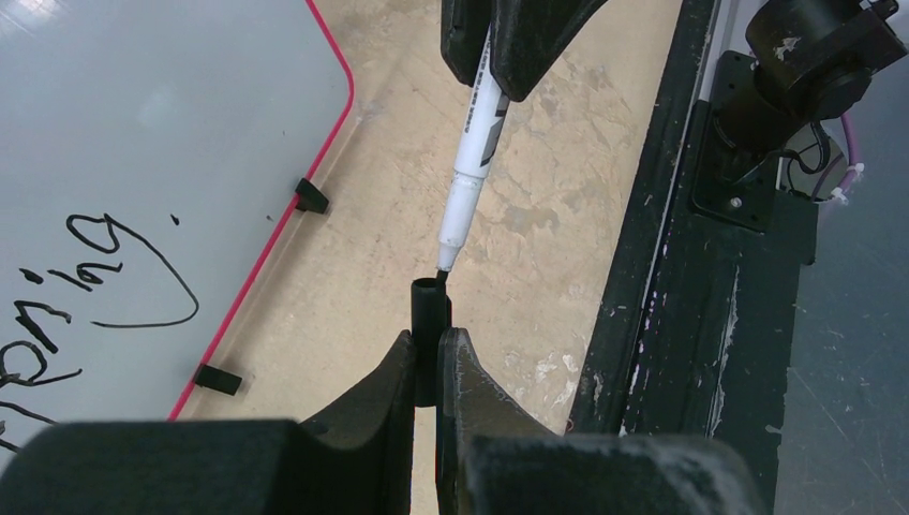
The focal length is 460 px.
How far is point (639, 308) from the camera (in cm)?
36.5
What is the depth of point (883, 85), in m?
0.465
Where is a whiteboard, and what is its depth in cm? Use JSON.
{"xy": [175, 99], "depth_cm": 25.1}
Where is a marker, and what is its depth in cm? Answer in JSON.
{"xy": [487, 112], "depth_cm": 11.6}
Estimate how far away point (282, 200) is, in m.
0.339
